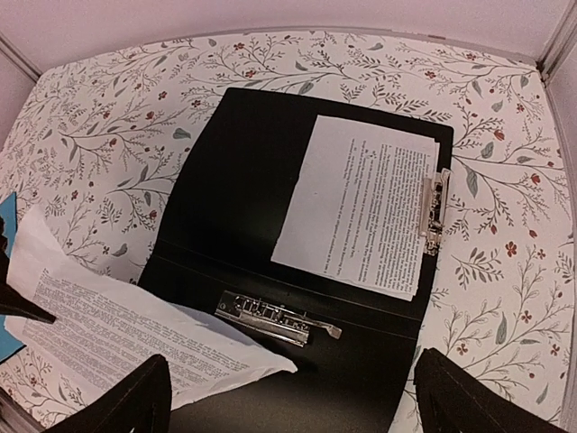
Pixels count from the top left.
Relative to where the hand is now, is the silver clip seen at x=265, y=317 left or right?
left
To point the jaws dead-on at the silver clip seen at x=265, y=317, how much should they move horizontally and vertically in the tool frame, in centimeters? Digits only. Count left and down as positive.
(3, 13)
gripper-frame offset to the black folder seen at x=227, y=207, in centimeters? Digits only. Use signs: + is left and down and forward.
(7, 5, 26)
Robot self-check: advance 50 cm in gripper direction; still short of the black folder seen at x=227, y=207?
No.
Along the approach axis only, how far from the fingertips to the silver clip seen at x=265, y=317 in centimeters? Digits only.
16
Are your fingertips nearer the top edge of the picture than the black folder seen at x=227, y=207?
No.
